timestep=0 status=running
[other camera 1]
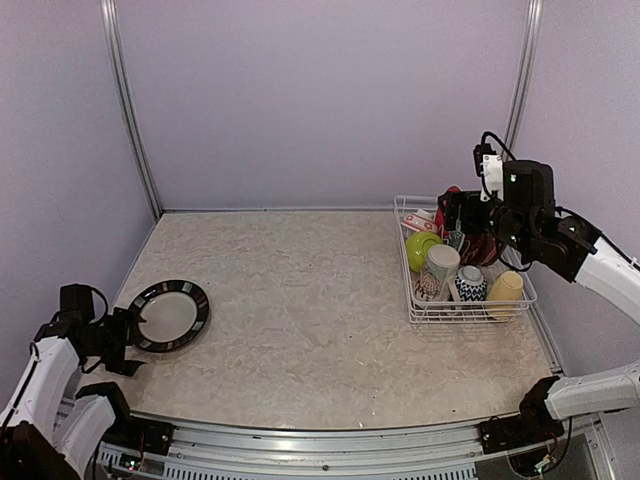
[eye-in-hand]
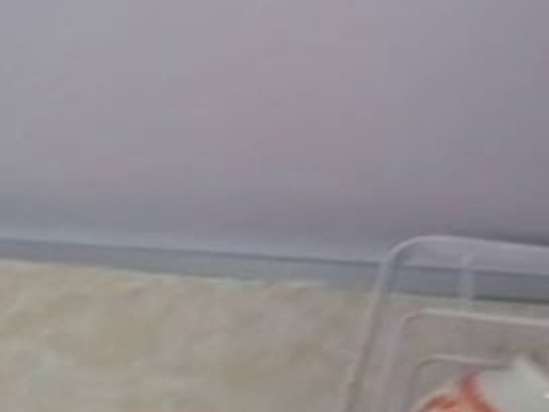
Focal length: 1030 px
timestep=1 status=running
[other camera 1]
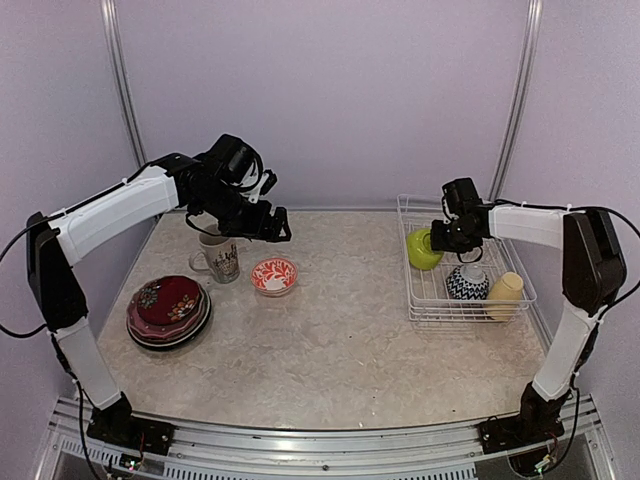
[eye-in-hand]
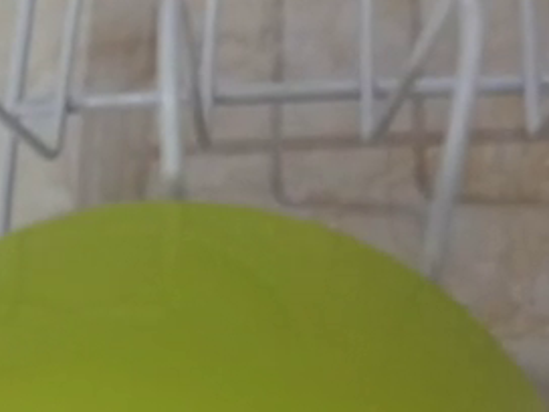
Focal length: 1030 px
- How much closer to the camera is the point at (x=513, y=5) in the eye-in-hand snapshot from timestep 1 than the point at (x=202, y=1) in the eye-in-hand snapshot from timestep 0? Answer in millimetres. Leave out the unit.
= 334
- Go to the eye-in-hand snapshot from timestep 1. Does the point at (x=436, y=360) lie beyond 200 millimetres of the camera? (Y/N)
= N
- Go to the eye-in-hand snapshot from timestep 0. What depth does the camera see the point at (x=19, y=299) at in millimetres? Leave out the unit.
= 628
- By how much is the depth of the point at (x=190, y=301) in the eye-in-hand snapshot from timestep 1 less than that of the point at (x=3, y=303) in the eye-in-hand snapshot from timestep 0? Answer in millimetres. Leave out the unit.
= 521
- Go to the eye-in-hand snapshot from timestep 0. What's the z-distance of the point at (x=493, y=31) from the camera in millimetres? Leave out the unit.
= 524
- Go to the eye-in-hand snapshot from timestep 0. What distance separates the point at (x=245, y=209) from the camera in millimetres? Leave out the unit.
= 643
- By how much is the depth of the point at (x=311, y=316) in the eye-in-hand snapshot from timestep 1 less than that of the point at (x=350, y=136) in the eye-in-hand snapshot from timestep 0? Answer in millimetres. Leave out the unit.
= 480
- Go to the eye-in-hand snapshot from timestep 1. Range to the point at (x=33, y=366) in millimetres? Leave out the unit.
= 102
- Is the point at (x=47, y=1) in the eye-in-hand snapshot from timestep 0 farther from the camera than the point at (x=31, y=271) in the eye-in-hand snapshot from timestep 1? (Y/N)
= Y
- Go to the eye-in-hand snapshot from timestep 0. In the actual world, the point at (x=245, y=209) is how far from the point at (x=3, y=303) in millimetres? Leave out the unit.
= 161
